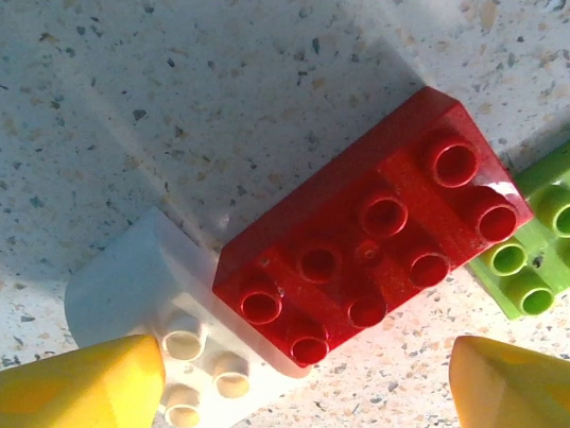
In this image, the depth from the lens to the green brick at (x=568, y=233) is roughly 91 millimeters.
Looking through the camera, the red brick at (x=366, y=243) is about 86 millimeters away.
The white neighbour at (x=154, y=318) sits 94 millimeters from the camera.
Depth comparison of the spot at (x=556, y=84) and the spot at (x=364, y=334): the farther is the spot at (x=364, y=334).
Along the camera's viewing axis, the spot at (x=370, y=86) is 90 millimeters out.
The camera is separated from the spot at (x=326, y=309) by 93 millimeters.
